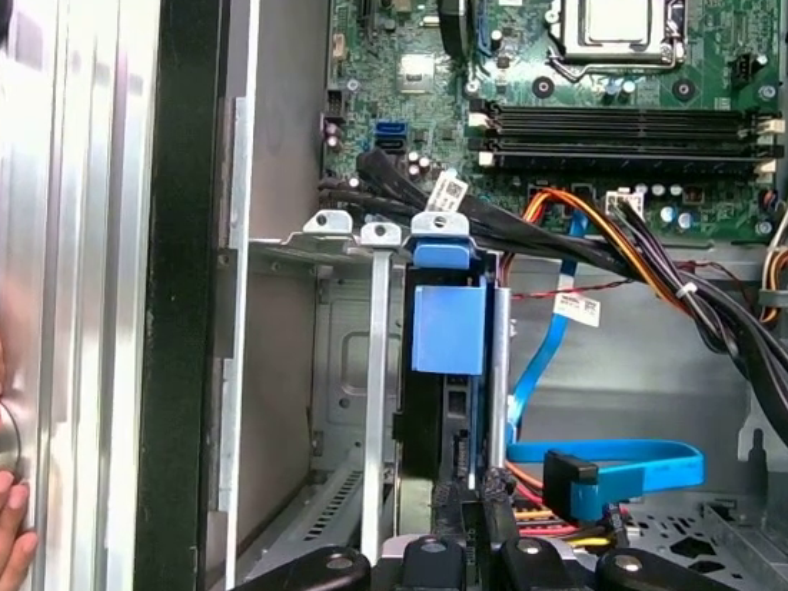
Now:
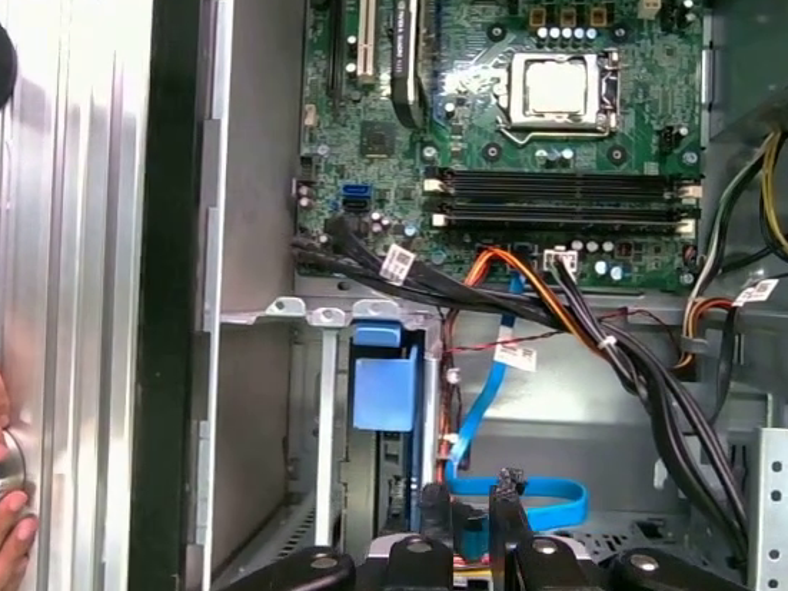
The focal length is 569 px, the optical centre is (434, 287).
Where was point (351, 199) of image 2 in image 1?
[384, 139]
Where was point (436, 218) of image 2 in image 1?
[483, 156]
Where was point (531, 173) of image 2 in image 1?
[587, 109]
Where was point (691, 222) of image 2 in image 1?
[773, 161]
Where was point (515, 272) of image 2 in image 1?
[575, 216]
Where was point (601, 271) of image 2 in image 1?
[667, 218]
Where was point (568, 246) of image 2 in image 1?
[632, 189]
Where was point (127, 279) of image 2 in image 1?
[134, 234]
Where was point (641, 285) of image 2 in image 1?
[711, 236]
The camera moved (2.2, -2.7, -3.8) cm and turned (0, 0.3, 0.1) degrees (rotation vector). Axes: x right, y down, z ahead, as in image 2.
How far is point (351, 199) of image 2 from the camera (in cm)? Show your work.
In image 1: (384, 139)
Lens distortion: small
Without the rotation = (384, 139) rotated by (0, -0.3, -0.1) degrees = (381, 139)
Shift in y = 139 - 199 = -60 px
Pixels from centre = 139 - 287 = -148 px
Depth = (focal length * move down - pixels from centre * move ahead) / shift = (569 * (-2.7) - (-148) * (-3.8)) / (-60) = (-1536.3 - 562.4) / (-60) = -2098.7 / (-60) = 35.0 cm
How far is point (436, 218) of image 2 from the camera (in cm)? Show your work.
In image 1: (483, 156)
Lens distortion: small
Without the rotation = (483, 156) rotated by (0, -0.3, -0.1) degrees = (480, 156)
Shift in y = 156 - 218 = -62 px
Pixels from centre = 156 - 287 = -131 px
Depth = (focal length * move down - pixels from centre * move ahead) / shift = (569 * (-2.7) - (-131) * (-3.8)) / (-62) = (-1536.3 - 497.8) / (-62) = -2034.1 / (-62) = 32.8 cm
